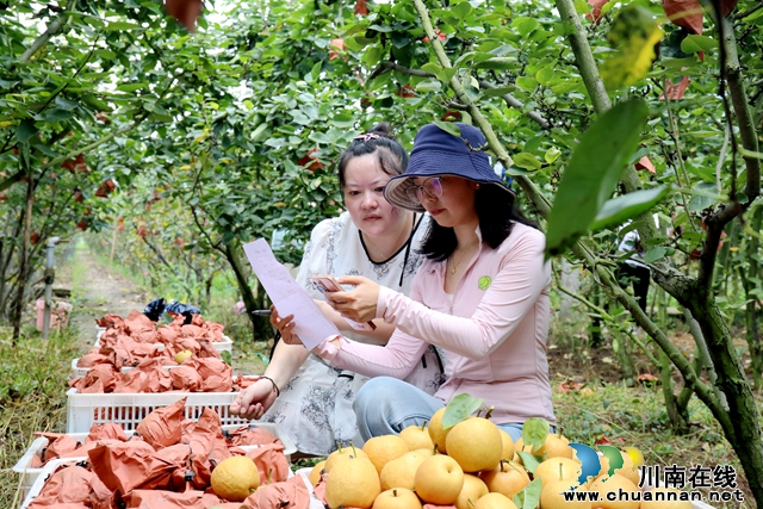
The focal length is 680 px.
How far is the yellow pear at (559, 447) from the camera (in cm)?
130.8
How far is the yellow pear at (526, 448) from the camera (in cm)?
131.7
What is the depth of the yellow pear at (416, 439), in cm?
137.1
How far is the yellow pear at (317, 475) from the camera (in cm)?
141.4
